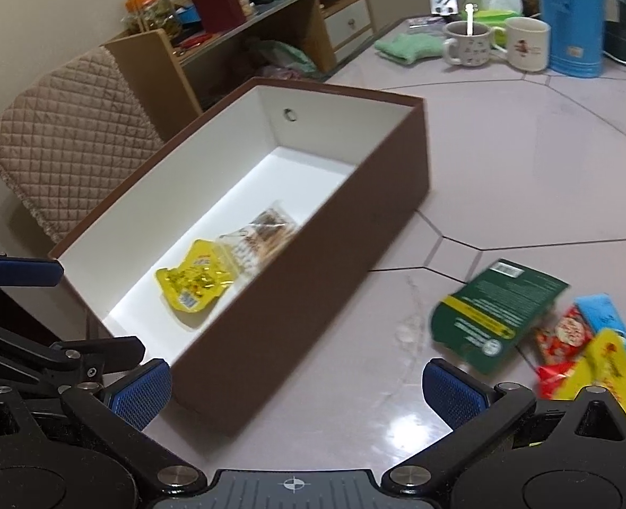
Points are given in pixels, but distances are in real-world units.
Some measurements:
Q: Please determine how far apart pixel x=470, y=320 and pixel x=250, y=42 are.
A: 130.1 centimetres.
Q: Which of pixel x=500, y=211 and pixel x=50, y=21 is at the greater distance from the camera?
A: Pixel x=50, y=21.
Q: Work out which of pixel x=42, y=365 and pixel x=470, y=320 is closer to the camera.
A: Pixel x=42, y=365.
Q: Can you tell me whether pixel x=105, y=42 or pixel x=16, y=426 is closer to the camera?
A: Pixel x=16, y=426.
